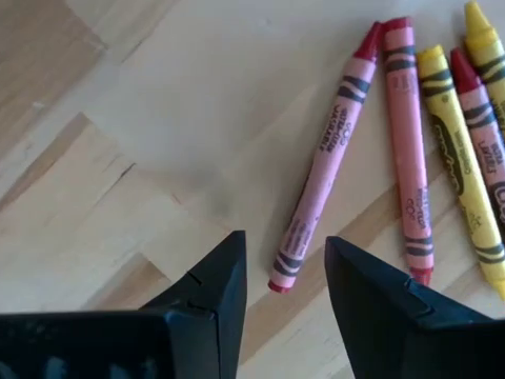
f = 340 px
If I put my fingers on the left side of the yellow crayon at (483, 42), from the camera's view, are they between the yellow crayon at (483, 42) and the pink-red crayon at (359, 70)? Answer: Yes
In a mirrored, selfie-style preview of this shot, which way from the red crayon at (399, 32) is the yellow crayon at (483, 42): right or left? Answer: Left
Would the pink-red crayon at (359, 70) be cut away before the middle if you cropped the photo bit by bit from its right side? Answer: Yes
